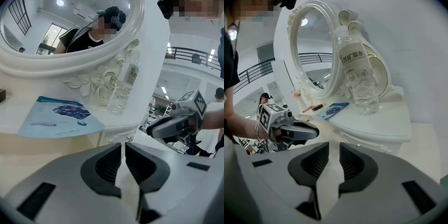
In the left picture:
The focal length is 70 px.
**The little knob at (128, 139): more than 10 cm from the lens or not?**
yes

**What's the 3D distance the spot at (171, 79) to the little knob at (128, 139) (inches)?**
~150.7 in

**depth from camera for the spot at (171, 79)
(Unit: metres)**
~2.389 m

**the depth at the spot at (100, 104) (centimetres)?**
~25.3 cm

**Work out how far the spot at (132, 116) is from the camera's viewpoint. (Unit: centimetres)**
~26.4 cm

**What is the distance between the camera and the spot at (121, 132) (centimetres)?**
~17.7 cm

